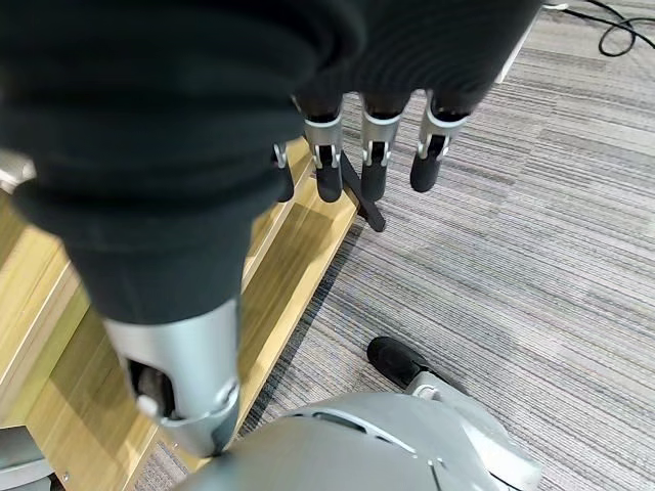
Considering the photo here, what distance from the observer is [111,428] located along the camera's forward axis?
14.88 inches

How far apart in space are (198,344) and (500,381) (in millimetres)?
563

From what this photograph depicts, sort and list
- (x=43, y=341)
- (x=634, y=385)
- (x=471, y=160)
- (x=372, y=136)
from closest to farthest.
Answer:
1. (x=372, y=136)
2. (x=43, y=341)
3. (x=634, y=385)
4. (x=471, y=160)

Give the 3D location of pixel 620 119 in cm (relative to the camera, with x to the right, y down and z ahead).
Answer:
(50.4, -23.1, 52.2)

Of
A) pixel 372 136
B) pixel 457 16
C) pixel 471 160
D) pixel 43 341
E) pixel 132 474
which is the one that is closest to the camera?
pixel 457 16

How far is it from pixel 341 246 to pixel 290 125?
1.945 feet

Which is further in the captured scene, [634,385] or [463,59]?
[634,385]

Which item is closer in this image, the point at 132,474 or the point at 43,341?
the point at 43,341

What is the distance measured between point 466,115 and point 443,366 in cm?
50.0

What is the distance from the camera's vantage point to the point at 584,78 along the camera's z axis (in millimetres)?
554

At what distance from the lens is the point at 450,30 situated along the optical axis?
0.053 meters

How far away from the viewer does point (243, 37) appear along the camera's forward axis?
0.038 m

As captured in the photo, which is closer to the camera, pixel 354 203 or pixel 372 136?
pixel 372 136

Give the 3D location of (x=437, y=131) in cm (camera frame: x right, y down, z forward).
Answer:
(4.8, -5.0, 12.5)

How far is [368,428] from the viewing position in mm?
110

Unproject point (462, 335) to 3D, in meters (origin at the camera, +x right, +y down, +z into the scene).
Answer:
(0.245, 0.123, 0.529)

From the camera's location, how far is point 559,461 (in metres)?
0.448

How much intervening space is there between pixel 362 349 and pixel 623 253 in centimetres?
42.6

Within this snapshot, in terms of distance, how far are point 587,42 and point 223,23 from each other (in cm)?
81.1

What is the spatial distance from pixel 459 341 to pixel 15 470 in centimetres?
70.9

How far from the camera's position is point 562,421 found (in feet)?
1.507

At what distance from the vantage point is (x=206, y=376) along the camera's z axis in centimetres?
6.3

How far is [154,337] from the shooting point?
2.11 inches
